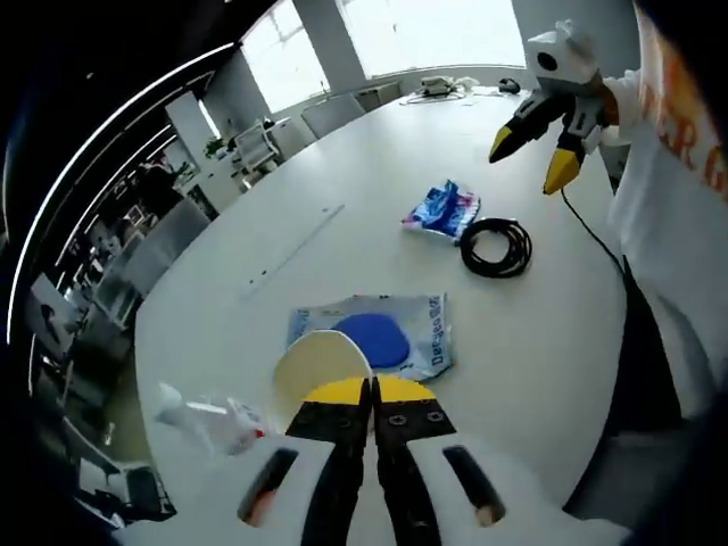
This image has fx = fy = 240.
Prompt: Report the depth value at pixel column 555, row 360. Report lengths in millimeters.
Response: 193 millimeters.

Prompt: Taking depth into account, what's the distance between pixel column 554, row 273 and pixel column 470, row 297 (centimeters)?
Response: 13.2 centimeters.

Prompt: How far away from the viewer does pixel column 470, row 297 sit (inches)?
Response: 11.2 inches.

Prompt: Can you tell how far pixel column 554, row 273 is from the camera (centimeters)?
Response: 25.9 centimeters.

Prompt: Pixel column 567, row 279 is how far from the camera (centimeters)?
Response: 24.6 centimeters.

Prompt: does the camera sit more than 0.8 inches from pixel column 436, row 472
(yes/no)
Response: Yes.

